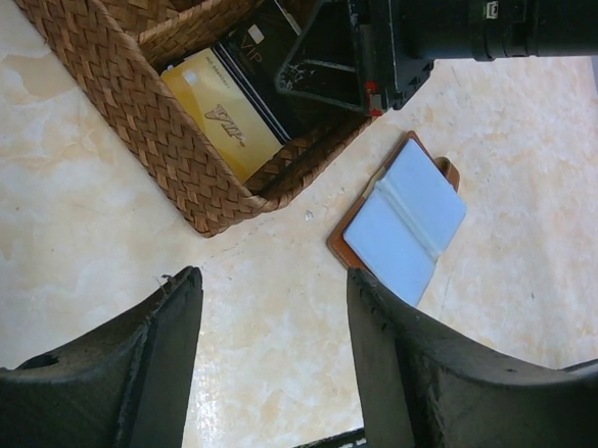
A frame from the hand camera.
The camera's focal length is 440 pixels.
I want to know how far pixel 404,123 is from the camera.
roughly 431 mm
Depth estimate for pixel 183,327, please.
roughly 115 mm
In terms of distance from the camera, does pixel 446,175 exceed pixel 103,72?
yep
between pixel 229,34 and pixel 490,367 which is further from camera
pixel 229,34
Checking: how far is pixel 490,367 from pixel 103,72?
roughly 230 mm
